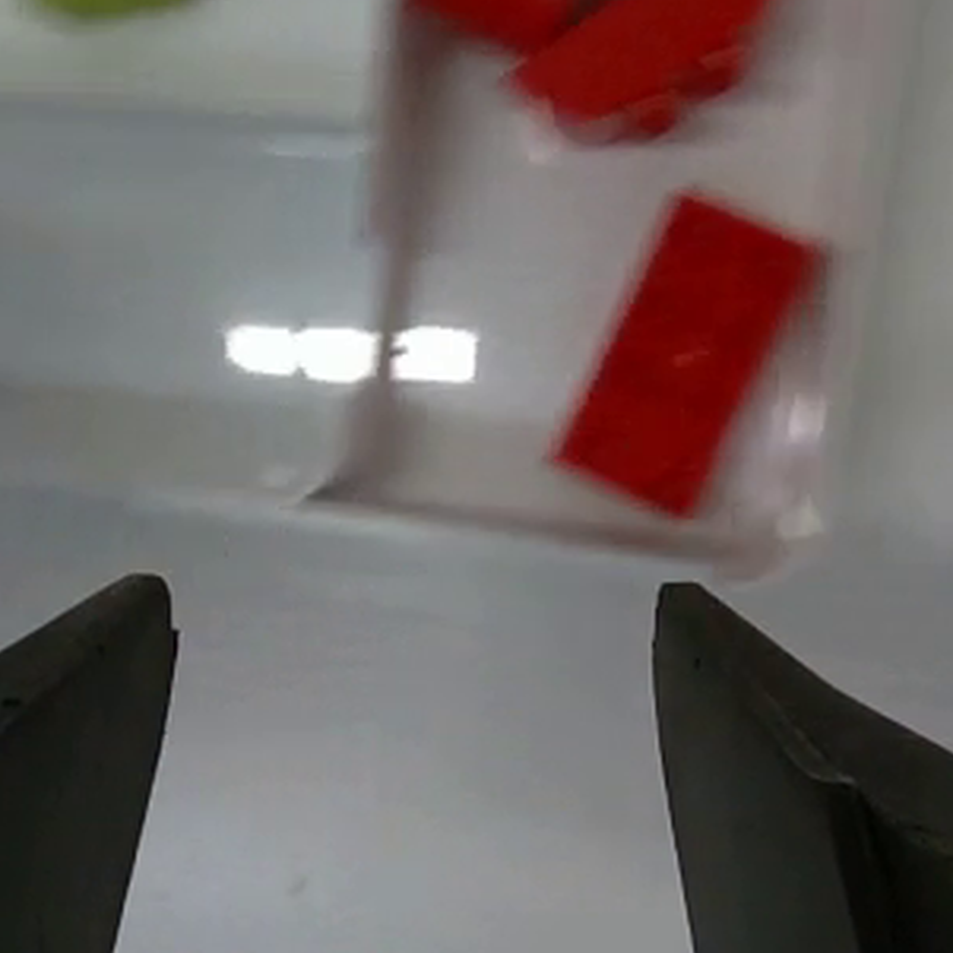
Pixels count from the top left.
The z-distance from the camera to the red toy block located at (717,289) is 25.2 centimetres.
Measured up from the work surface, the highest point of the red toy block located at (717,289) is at 2.3 centimetres.
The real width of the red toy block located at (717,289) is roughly 2.9 centimetres.
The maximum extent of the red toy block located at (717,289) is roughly 6.1 centimetres.
